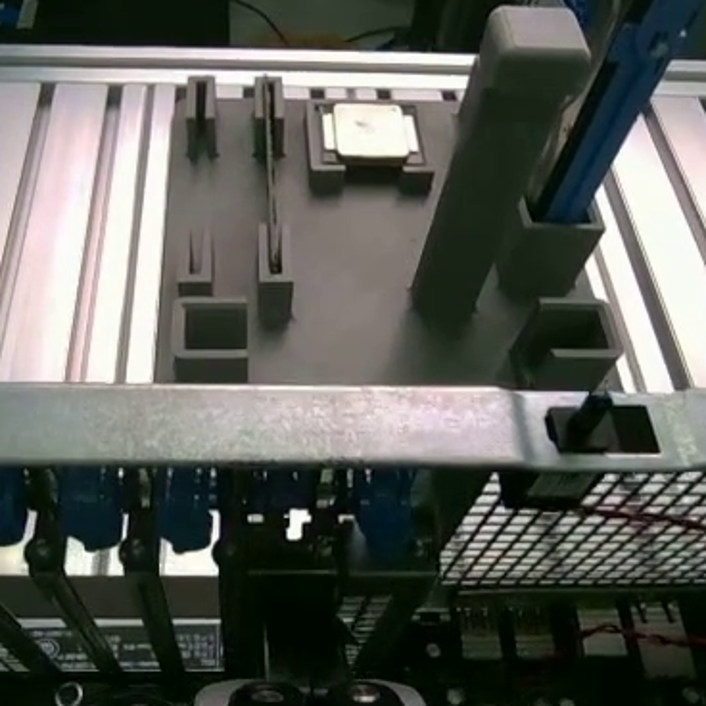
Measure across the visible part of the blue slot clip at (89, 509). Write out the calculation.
Physical size ≈ 1.2 cm
Opposite edges: (60, 509), (121, 509)
Size in pixels = 121 − 60 = 61 px
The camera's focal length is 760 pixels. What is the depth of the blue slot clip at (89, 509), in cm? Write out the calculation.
Depth = focal length × physical size / size in pixels = 760 × 1.2 / 61 = 15.0 cm
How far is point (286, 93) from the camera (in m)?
0.45
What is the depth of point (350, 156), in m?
0.39
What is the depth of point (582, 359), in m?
0.30
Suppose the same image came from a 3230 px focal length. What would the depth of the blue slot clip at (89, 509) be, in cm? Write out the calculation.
Depth = focal length × physical size / size in pixels = 3230 × 1.2 / 61 = 63.5 cm
